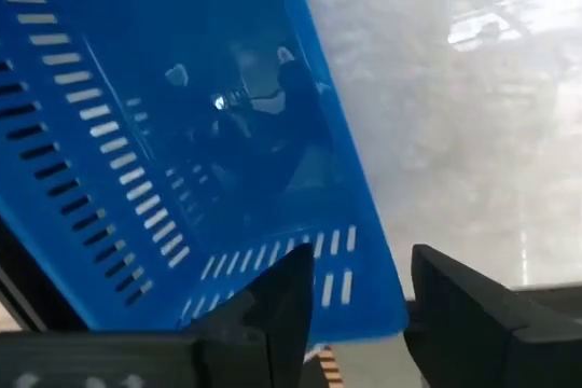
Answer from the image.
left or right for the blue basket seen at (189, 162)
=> left
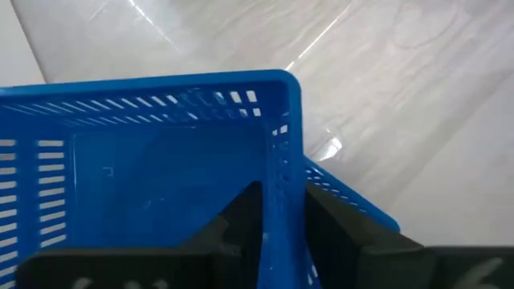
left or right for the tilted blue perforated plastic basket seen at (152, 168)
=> left
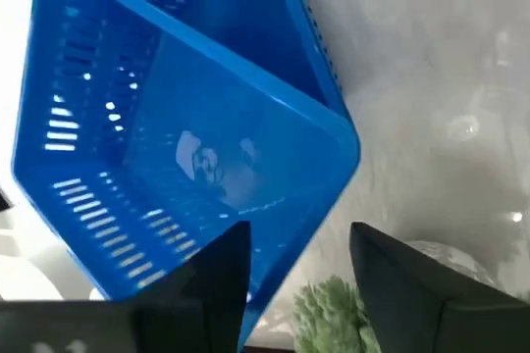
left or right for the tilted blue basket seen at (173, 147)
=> left
